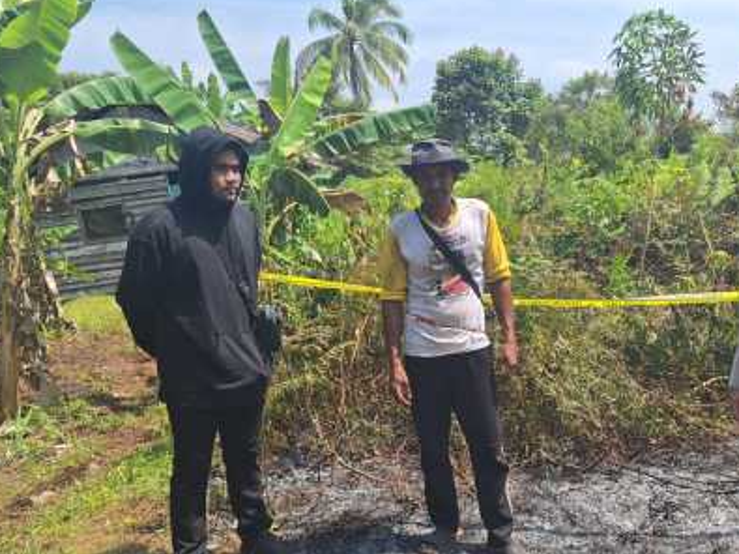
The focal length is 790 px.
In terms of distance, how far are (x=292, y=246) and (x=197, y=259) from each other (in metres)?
3.68

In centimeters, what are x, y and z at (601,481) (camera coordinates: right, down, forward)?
(132, 116, 431)

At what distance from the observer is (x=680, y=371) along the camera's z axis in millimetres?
5140

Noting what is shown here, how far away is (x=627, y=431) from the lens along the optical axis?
15.5ft

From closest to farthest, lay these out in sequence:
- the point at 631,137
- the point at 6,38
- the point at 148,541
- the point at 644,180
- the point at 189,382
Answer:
the point at 189,382 < the point at 148,541 < the point at 6,38 < the point at 644,180 < the point at 631,137

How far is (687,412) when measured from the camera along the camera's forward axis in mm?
4820

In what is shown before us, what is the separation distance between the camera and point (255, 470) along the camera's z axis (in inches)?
143

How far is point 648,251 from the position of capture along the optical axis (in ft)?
22.7

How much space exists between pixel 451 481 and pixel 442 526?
23cm

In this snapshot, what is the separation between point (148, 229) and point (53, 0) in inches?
141

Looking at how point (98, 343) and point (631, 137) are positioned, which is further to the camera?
point (631, 137)

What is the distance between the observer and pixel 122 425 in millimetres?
6385

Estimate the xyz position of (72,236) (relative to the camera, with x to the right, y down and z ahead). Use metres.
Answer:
(-5.09, -0.66, 14.44)

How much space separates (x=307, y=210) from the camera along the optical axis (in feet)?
27.9

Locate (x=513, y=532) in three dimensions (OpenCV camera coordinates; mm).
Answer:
(705, 1254, 3752)

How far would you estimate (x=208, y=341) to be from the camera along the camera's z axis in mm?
3262

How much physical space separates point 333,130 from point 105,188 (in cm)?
609

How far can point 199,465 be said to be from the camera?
11.1 ft

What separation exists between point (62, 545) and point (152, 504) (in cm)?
52

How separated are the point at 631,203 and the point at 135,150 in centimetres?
500

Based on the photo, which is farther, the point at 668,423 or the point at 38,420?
the point at 38,420

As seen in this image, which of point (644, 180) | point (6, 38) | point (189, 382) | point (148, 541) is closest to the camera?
point (189, 382)

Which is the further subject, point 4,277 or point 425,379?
point 4,277
